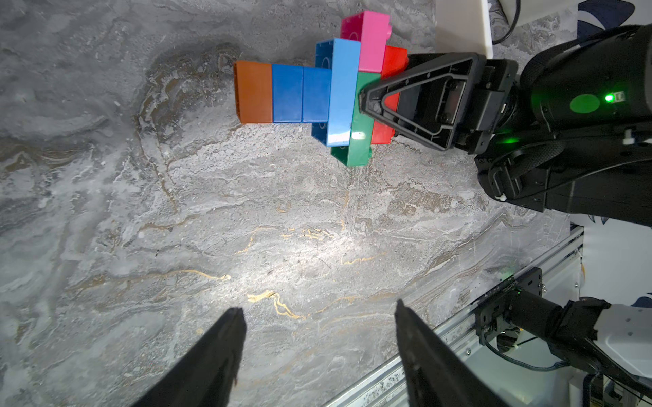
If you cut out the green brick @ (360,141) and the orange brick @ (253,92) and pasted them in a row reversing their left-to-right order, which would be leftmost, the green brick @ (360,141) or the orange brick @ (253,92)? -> the green brick
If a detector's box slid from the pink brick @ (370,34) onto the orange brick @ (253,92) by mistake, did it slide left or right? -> left
